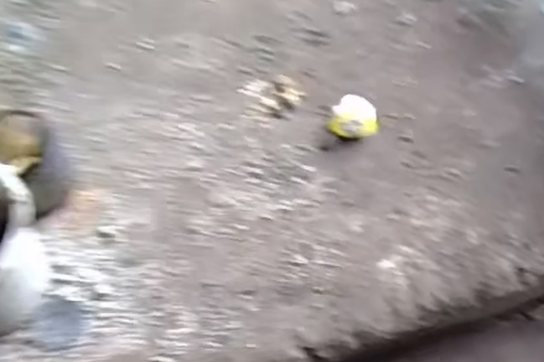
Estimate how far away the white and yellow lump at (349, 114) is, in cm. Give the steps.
Edges: (325, 123), (378, 123)
Actual span ≈ 9.6 cm
Span in pixels = 378 − 325 = 53 px
Focal length ≈ 670 px
Distance = focal length × actual span / span in pixels = 670 × 9.6 / 53 = 121.4 cm
